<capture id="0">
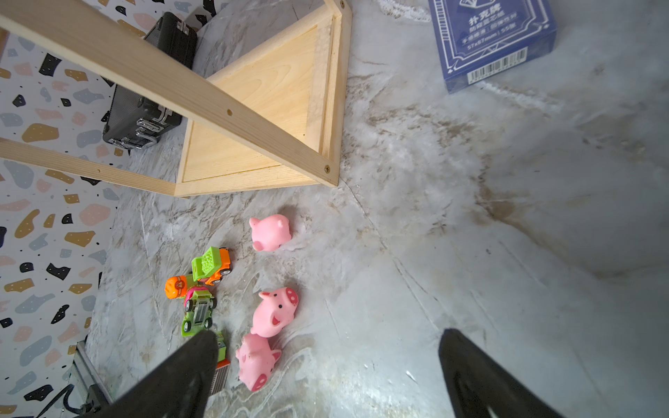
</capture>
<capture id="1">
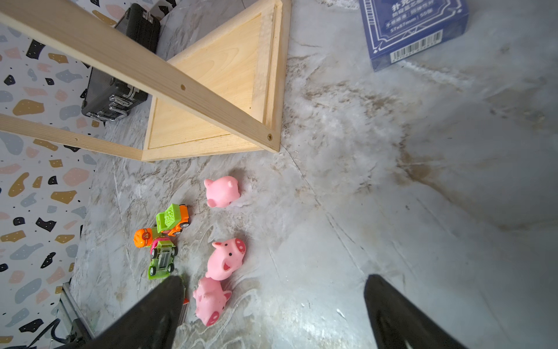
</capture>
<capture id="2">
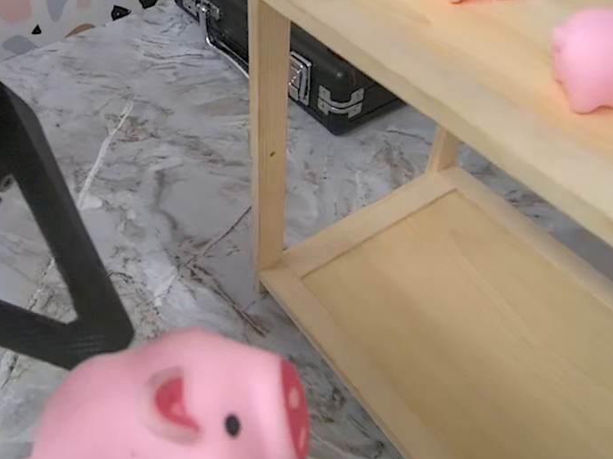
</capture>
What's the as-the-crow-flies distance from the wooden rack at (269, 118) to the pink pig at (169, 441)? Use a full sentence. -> Measured in 3D, the distance from the wooden rack at (269, 118) to the pink pig at (169, 441) is 0.251 metres.
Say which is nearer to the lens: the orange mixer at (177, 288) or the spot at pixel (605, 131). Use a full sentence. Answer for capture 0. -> Comparing the orange mixer at (177, 288) and the spot at pixel (605, 131), the smaller distance from the camera belongs to the spot at pixel (605, 131).
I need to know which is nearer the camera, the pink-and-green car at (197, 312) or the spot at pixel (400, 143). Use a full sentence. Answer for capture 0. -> Of the pink-and-green car at (197, 312) and the spot at pixel (400, 143), nearest the camera position is the spot at pixel (400, 143).
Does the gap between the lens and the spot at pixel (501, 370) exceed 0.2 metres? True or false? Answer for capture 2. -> true
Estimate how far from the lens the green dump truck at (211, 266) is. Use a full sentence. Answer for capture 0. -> The green dump truck at (211, 266) has a depth from the camera of 0.270 metres.
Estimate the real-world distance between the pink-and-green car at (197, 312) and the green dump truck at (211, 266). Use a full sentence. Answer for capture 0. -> Between the pink-and-green car at (197, 312) and the green dump truck at (211, 266), the distance is 0.059 metres.
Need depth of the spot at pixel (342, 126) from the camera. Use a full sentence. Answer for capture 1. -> The spot at pixel (342, 126) is at a depth of 0.179 metres.
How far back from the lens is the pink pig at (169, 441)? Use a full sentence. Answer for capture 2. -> Looking through the camera, the pink pig at (169, 441) is about 0.087 metres away.
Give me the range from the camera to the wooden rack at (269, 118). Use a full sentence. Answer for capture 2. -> The wooden rack at (269, 118) appears at a camera distance of 0.323 metres.
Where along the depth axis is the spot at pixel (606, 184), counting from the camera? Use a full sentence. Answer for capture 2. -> From the lens, the spot at pixel (606, 184) is about 0.186 metres away.
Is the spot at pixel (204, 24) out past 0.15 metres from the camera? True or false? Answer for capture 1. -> true
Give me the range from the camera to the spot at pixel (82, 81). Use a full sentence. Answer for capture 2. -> The spot at pixel (82, 81) has a depth from the camera of 0.583 metres.
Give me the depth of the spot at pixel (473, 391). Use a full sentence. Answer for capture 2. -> The camera depth at the spot at pixel (473, 391) is 0.360 metres.
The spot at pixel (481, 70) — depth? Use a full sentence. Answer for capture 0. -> In camera coordinates, the spot at pixel (481, 70) has a depth of 0.155 metres.
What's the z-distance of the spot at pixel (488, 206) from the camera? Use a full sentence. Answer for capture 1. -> The range from the camera to the spot at pixel (488, 206) is 0.118 metres.
